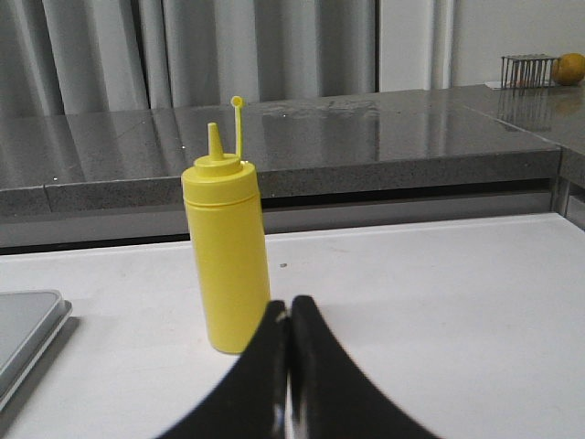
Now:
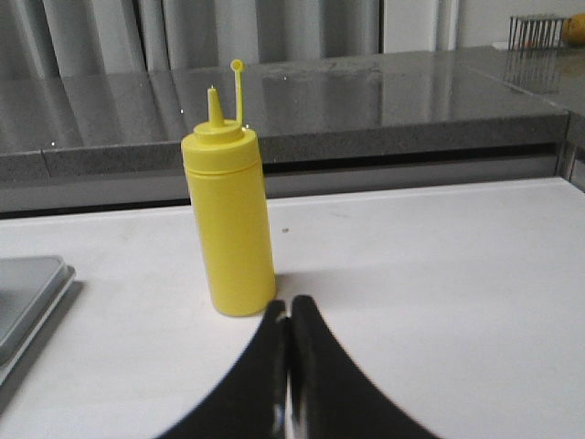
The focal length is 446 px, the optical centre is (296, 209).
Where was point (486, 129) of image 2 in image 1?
[481, 165]
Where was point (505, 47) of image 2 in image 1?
[498, 86]
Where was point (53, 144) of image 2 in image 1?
[55, 179]
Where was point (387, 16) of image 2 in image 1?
[382, 57]
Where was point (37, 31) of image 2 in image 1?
[44, 71]
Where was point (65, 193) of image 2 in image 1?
[65, 228]
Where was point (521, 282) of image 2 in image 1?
[520, 317]
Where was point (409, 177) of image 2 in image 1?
[407, 212]
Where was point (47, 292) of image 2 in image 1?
[43, 327]
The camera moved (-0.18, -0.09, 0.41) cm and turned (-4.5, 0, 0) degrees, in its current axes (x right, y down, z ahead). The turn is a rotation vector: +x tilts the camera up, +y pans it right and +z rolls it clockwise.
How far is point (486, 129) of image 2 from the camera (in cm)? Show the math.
Match in image 1: (481, 165)
Lens distortion: small
Corrected for the turn = (481, 165) rotated by (4.5, 0, 0) degrees = (483, 129)
Parallax in x = 483 - 486 = -3 px, too small to triangulate
Depth by eye: about 55.6 cm
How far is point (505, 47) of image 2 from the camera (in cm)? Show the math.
Match in image 1: (498, 86)
Lens distortion: small
Corrected for the turn = (498, 86) rotated by (4.5, 0, 0) degrees = (503, 47)
Parallax in x = 503 - 505 = -2 px, too small to triangulate
Depth by eye: about 98.7 cm
